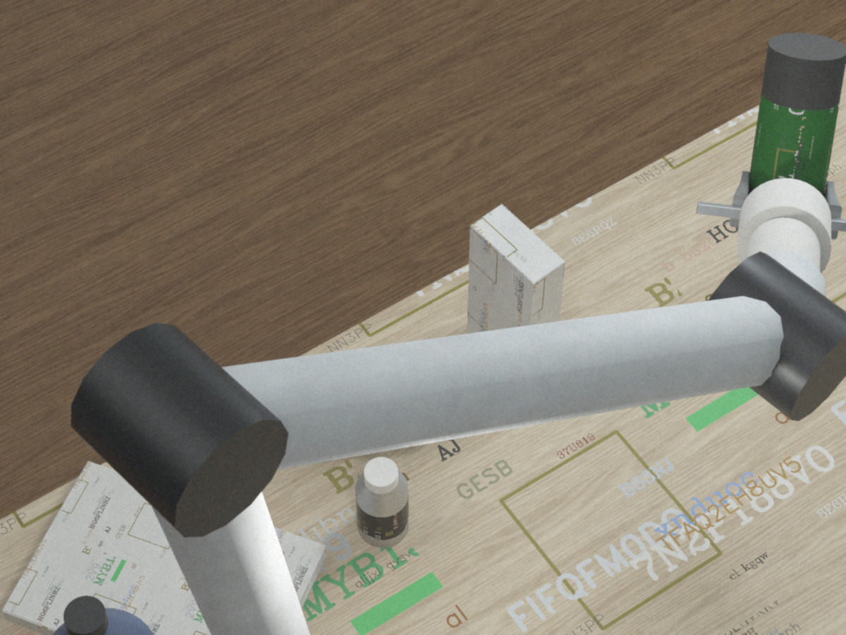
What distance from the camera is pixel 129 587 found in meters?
1.677

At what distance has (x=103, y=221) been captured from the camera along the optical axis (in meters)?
2.986

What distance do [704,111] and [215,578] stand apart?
7.073ft

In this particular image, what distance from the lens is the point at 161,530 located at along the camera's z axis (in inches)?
67.32

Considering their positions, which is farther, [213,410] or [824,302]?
[824,302]

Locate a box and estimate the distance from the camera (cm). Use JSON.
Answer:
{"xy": [511, 275], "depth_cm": 169.4}

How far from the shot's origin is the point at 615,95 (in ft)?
10.290

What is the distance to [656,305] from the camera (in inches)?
73.80

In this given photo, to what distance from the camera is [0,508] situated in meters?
2.690

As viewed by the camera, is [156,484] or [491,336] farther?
[491,336]

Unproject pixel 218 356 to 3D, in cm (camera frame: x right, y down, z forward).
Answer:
(-30.8, 5.9, 283.9)

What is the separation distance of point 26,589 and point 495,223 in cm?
53.2

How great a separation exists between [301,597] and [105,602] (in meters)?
0.174

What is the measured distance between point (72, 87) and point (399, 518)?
65.60 inches

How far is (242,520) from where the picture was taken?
105.8cm

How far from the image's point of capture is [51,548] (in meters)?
1.700

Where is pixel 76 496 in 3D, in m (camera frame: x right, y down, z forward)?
(-0.318, 0.164, 1.731)

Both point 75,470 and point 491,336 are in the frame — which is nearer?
point 491,336
